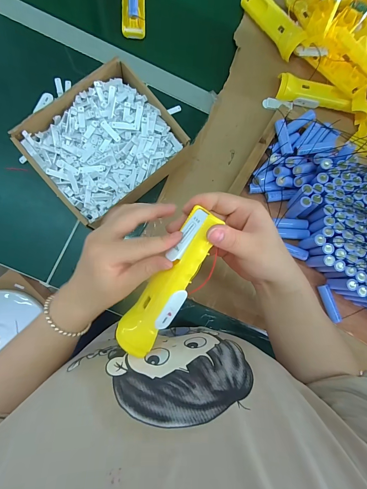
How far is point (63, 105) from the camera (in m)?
0.397
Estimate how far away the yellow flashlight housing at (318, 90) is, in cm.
50.0
